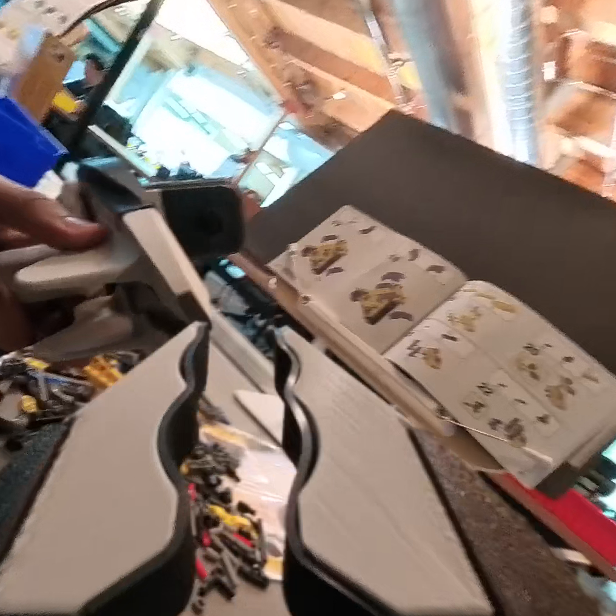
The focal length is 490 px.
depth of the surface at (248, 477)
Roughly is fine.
16 inches
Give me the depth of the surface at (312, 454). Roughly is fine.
4 inches
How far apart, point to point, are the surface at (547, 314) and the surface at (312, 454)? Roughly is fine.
18 inches
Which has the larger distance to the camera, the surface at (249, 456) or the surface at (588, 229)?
The surface at (588, 229)
